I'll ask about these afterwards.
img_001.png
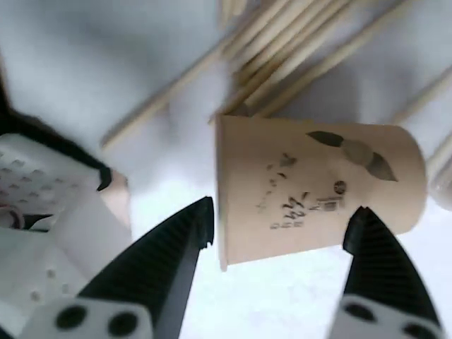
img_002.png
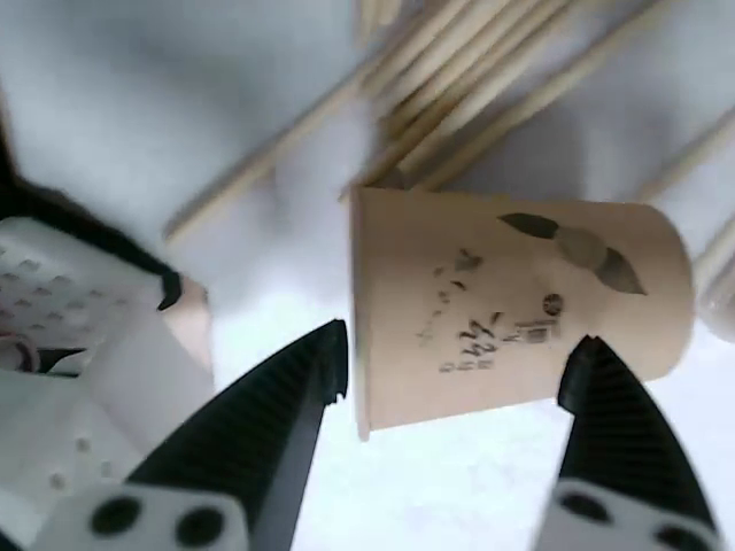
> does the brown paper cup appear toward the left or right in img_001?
right
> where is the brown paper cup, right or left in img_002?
right
